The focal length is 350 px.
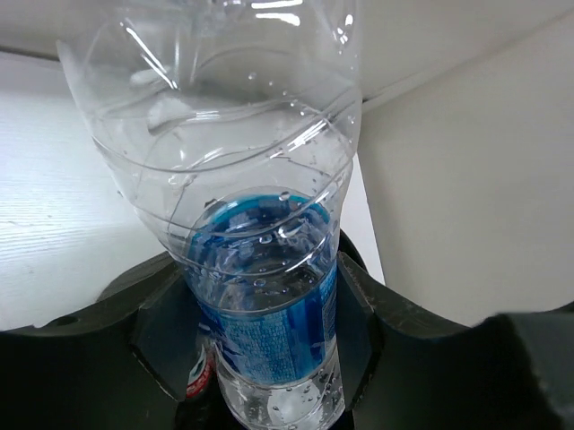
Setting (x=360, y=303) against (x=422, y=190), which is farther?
(x=422, y=190)

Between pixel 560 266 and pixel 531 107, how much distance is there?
1.006ft

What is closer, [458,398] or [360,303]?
[458,398]

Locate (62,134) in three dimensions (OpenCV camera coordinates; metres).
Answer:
(-0.272, -0.104, 0.435)

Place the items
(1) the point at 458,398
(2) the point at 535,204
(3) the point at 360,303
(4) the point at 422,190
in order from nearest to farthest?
(1) the point at 458,398 < (3) the point at 360,303 < (2) the point at 535,204 < (4) the point at 422,190

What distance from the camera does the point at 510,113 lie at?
68.3 centimetres

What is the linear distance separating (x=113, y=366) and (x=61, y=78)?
1.634 feet

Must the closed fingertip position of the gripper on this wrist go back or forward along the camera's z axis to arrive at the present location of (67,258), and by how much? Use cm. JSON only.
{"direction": "forward", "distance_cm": 26.6}

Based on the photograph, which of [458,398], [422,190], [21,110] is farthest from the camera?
[422,190]

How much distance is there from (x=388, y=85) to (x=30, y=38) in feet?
2.190

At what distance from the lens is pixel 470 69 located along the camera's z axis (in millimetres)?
720

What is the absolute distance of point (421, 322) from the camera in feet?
0.243

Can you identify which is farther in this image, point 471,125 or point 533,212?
point 471,125

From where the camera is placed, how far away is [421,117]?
2.648ft

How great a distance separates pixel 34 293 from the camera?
38.8 cm

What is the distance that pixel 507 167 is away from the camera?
27.54 inches

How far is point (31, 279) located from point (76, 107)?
8.73 inches

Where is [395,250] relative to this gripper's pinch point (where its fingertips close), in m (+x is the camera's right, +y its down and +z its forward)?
(0.301, 0.065, 0.748)

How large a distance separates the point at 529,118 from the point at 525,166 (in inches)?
3.52

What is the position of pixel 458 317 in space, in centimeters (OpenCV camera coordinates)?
(41.2, 22.9, 80.7)

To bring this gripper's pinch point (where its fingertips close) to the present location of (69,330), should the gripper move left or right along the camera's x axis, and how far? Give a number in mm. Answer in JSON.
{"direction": "left", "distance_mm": 34}

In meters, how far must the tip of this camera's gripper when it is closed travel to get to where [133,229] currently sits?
0.376

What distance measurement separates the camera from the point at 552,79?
629 millimetres

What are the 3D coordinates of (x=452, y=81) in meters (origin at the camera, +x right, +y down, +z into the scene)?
(0.369, -0.293, 0.748)

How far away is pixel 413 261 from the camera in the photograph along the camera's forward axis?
86.9cm

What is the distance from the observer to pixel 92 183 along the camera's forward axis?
0.449 metres

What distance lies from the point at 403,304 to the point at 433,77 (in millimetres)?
819
